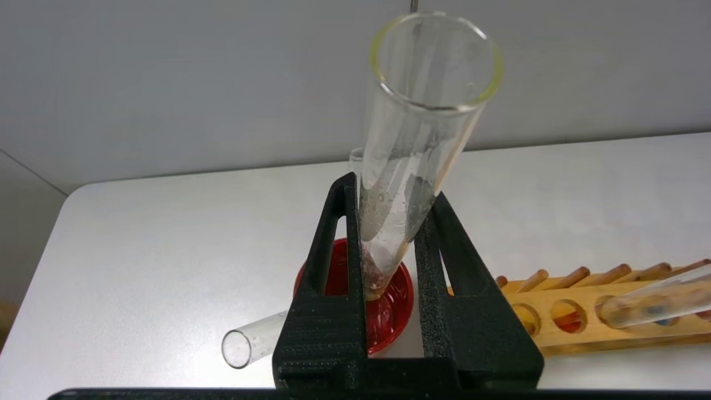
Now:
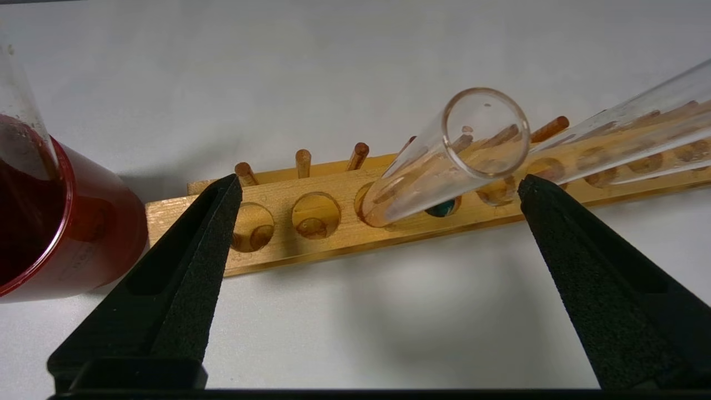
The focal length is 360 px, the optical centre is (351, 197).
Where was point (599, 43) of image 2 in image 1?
out of view
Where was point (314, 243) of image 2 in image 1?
[569, 335]
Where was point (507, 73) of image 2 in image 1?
[666, 211]
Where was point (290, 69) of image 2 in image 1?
[486, 206]
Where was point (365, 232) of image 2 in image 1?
[607, 331]
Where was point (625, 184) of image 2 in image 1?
out of view
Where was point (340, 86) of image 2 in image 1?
[526, 220]
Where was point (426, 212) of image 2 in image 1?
[653, 321]
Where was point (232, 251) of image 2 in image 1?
hidden
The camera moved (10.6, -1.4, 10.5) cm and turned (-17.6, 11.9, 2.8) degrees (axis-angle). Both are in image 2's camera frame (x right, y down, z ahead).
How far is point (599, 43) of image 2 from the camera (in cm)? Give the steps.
Same point in image 1: out of view, so can't triangulate
Depth by eye ≈ 31.3 cm
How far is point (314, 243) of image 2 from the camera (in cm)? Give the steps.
Same point in image 1: (569, 335)
Lens distortion: small
Corrected for the turn = (569, 335) rotated by (17.6, -11.9, -2.8) degrees = (471, 204)
Shift in x = 471 − 314 = 157 px
Pixels from centre = 471 − 351 = 120 px
Depth = (focal length × move right − pixels from centre × move ahead) ÷ shift = (360 × 10.6 − 120 × 10.5) ÷ 157 = (3816 − 1260) ÷ 157 = 2556 ÷ 157 = 16.3 cm
